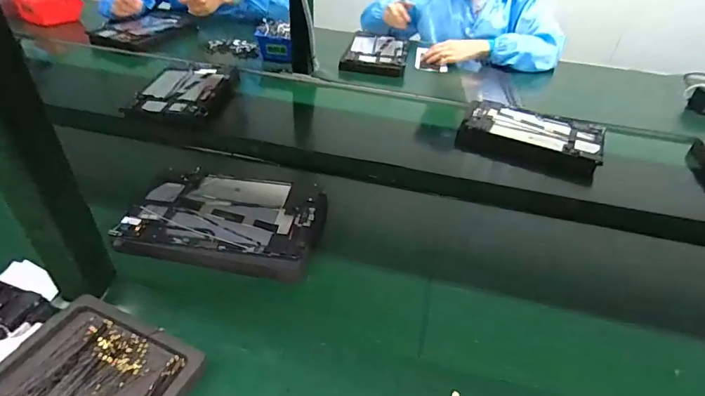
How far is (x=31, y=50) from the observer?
1.108 m

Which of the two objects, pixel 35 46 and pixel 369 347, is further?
pixel 35 46

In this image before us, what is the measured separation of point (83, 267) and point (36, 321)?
0.068 metres

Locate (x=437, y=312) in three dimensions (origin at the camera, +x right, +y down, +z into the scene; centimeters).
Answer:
(9.6, 13.1, 47.5)

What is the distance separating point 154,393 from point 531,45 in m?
1.135

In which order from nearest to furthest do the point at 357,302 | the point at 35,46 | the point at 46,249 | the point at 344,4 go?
the point at 46,249 → the point at 357,302 → the point at 35,46 → the point at 344,4

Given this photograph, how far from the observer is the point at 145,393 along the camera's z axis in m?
0.367

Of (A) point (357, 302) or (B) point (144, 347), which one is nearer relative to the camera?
(B) point (144, 347)

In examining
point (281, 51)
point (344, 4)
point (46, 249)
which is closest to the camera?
point (46, 249)

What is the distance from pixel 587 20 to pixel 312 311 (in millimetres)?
2145

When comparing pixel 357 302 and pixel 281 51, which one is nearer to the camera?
pixel 357 302

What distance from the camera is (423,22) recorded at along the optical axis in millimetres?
1253

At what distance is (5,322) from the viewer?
399 millimetres

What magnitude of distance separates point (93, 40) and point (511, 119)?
1.005 m

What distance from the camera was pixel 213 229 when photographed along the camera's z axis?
1.748 ft

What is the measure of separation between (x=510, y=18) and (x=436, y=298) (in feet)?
3.237

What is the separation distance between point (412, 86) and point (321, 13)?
1021 mm

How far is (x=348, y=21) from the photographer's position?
189.2 centimetres

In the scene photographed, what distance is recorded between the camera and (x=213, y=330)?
43.0 cm

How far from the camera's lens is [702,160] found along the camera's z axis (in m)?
0.780

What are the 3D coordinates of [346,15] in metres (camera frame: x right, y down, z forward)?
(-0.027, -0.822, 1.874)

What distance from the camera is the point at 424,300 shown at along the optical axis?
0.488m

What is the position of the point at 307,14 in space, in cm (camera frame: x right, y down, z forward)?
(-9.3, -38.1, 86.5)
